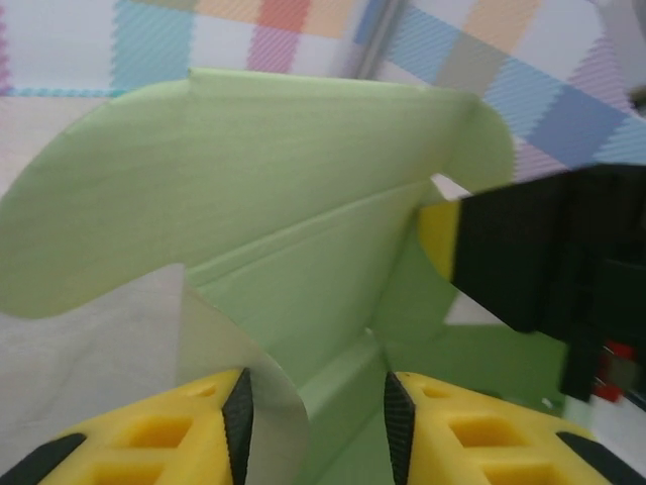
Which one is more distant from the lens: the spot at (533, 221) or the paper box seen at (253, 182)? spot at (533, 221)
